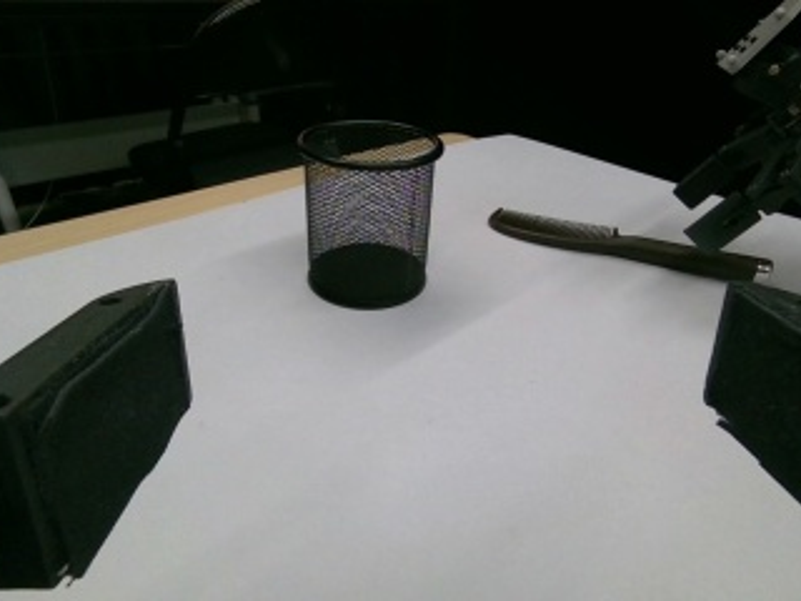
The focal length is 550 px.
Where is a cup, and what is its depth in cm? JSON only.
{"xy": [366, 246], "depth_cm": 33.1}
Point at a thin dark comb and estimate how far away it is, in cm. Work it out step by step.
Location: (566, 234)
Opposite edges: (489, 218), (766, 273)
Span in the image = √((766 - 489)² + (273 - 218)²) = 282 px
Real span ≈ 21.4 cm
Distance = focal length · real span / span in the image = 550 · 21.4 / 282 = 41.7 cm
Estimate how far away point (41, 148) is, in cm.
145.7
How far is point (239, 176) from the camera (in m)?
1.128
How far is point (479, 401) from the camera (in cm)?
28.8
